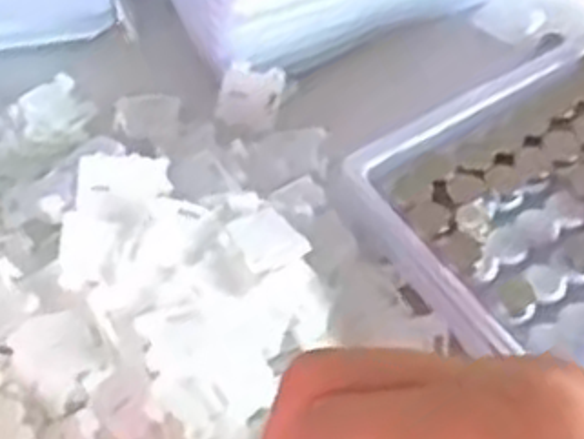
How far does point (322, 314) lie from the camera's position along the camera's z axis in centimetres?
33.5

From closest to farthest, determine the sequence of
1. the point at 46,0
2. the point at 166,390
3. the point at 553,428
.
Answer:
1. the point at 553,428
2. the point at 166,390
3. the point at 46,0

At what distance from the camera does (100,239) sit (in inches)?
12.96

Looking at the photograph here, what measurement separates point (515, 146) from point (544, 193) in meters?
0.017

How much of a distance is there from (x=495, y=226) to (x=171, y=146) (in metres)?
0.109

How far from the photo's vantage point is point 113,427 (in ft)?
1.030

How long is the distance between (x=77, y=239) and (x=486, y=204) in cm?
11.5

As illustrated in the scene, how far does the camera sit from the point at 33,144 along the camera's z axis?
0.383 meters

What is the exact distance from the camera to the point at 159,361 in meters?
0.314

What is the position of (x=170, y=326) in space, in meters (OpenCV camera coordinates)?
(-0.032, 0.028, 0.318)

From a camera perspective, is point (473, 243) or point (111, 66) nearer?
point (473, 243)

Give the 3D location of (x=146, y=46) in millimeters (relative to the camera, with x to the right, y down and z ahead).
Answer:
(-50, -60, 419)

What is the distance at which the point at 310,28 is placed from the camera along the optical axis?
39.8 centimetres

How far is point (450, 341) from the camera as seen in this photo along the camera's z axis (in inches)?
13.27

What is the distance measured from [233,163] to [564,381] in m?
0.186

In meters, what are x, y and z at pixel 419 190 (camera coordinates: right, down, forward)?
(0.036, -0.008, 0.345)

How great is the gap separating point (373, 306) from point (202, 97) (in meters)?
0.101

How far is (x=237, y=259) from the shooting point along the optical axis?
33.1 centimetres

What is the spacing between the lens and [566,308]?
0.328 metres

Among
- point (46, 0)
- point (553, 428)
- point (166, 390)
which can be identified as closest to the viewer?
point (553, 428)

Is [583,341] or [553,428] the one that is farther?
[583,341]

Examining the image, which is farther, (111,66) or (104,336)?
(111,66)
